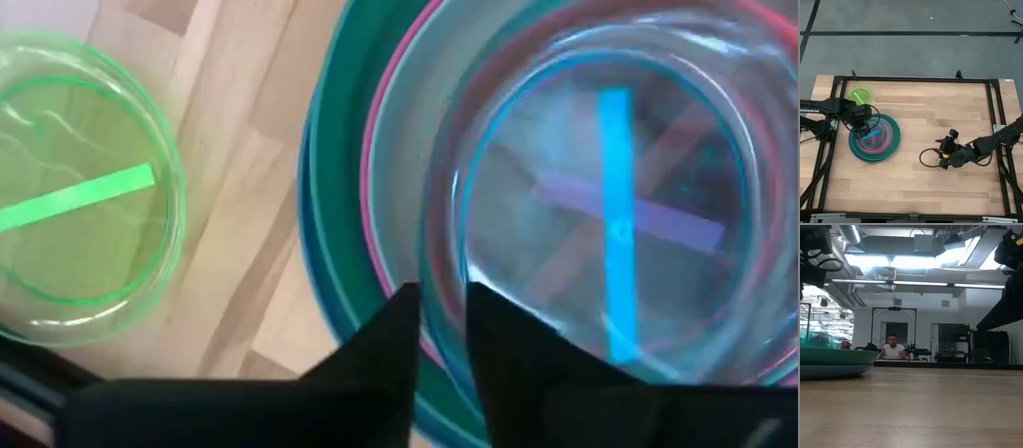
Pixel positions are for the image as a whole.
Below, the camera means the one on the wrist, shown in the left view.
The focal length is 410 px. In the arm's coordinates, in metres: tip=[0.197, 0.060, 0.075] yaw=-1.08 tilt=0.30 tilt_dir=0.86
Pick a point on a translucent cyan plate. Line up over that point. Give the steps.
Translucent cyan plate: pixel (613, 224)
Going straight down, the gripper lands at: (444, 257)
Gap right in the image ≈ 0.068 m
Gap up in the image ≈ 0.016 m
Image right, in the arm's axes = (cos(yaw), sin(yaw)) = (cos(-1.08), sin(-1.08)) = (0.471, -0.882)
Image up, in the arm's axes = (-sin(yaw), cos(yaw)) = (0.882, 0.471)
Move = gap right * image right + gap up * image up = 0.068 * (0.471, -0.882) + 0.016 * (0.882, 0.471) = (0.046, -0.052) m
New position = tip + move = (0.197, 0.060) + (0.046, -0.052) = (0.243, 0.008) m
Distance to move = sqrt(0.046^2 + (-0.052)^2) = 0.069 m
Lined up already (within 0.02 m)? 0.069 >= 0.02, so no
